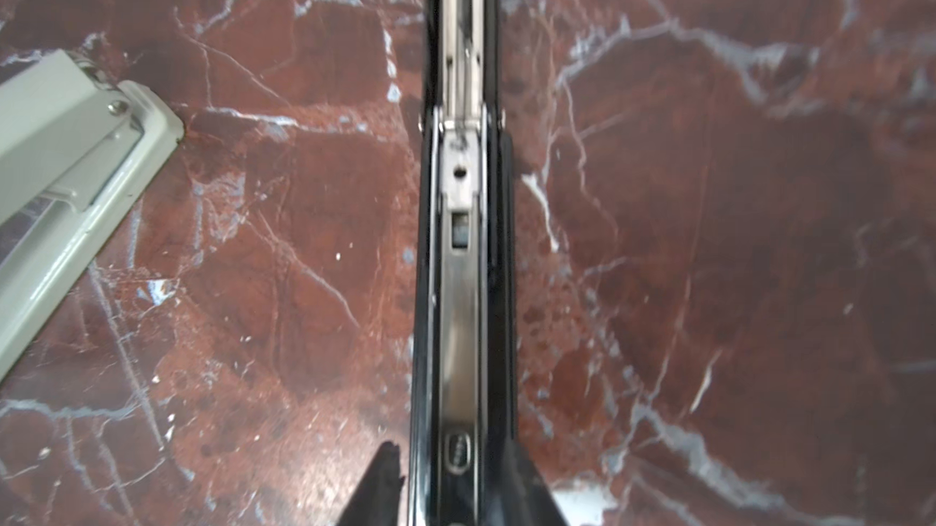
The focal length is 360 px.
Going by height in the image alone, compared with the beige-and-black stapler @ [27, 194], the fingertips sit lower.
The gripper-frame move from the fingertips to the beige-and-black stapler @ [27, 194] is 14.2 cm to the left, 4.8 cm up and 5.9 cm forward.
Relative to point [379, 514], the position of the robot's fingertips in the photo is higher.
